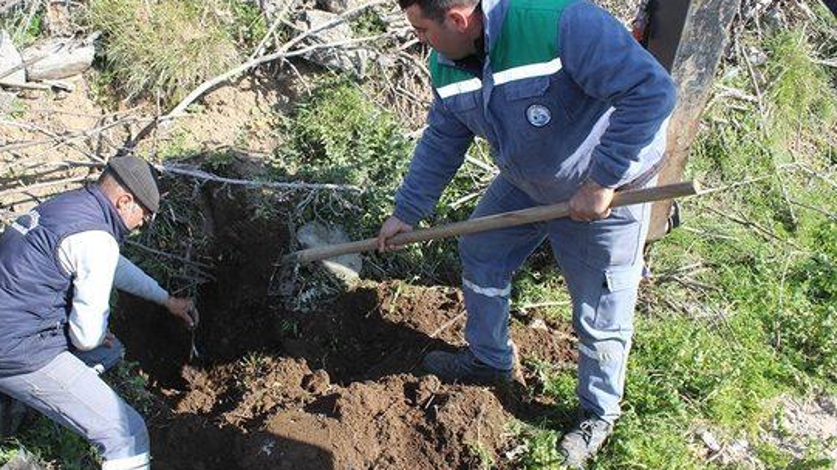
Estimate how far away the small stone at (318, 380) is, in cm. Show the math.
Edges: (301, 382), (331, 382)
Physical span ~ 15.5 cm
Span in pixels = 331 - 301 = 30 px
Focal length ~ 870 px
Distance from the camera = focal length * physical span / span in pixels = 870 * 15.5 / 30 = 449.5 cm
